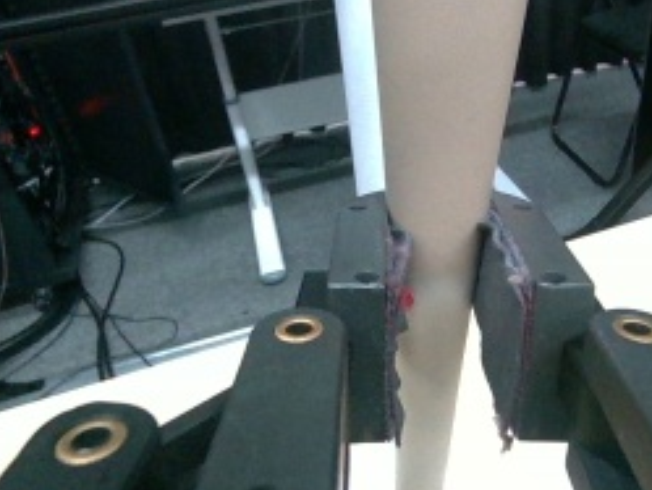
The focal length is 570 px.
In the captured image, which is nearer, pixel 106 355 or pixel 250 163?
pixel 106 355

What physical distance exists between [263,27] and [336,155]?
1.753ft

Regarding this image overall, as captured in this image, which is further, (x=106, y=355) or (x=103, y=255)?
(x=103, y=255)

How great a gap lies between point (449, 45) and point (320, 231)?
5.090 ft

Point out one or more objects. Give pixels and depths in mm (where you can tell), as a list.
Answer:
- white pole (352, 37)
- pale beige tapered stem (443, 171): 84 mm

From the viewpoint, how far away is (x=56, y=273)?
1491 millimetres

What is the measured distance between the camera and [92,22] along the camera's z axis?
0.906 meters

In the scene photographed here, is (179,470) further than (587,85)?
No

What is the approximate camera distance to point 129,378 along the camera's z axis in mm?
520

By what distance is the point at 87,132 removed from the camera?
1826 mm

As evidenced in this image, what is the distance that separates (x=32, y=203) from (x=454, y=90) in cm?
159.6

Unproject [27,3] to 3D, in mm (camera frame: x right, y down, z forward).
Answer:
(-798, -650, 1583)

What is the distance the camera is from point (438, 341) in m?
0.114

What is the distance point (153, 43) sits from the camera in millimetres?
1802

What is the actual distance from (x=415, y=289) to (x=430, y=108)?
0.134 feet

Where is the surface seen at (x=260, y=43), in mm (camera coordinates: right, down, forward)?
(-179, -562, 1586)

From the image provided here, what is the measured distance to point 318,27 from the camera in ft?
5.249

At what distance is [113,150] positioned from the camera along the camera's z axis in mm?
1803
